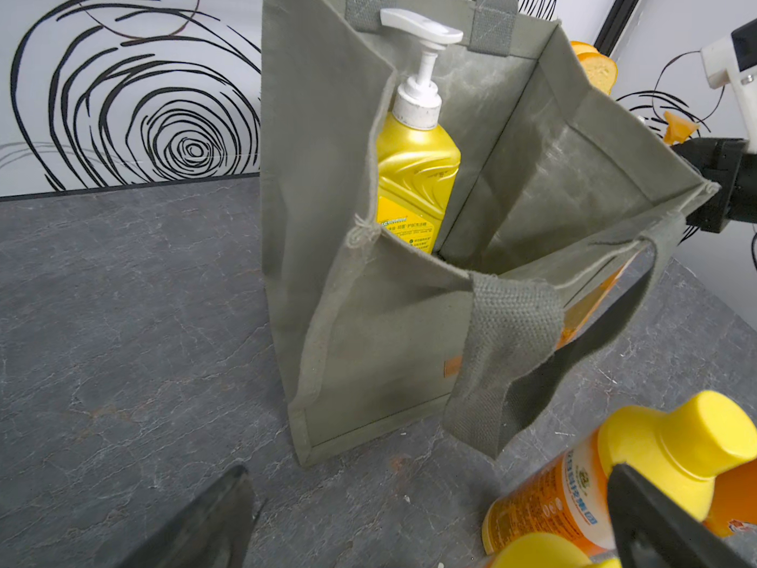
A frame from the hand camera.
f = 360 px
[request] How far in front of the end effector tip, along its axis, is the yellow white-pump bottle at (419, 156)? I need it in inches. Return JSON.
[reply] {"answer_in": 8.9}
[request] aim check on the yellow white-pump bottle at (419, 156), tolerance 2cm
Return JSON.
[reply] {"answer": false}
